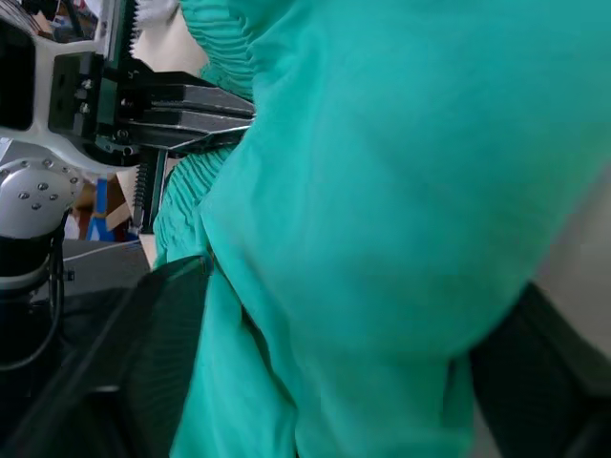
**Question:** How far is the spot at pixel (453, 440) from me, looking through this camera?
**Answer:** 74 mm

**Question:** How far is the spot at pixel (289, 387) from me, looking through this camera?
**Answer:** 93 mm

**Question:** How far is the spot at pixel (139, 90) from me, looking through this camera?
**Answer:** 154 mm

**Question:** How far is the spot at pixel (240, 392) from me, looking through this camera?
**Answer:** 101 mm

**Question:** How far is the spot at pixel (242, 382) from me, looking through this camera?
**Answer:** 101 mm

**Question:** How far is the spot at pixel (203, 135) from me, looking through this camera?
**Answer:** 140 mm

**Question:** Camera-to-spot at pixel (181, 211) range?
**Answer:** 147 mm

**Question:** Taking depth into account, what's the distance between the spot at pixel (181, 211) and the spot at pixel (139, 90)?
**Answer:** 54 mm

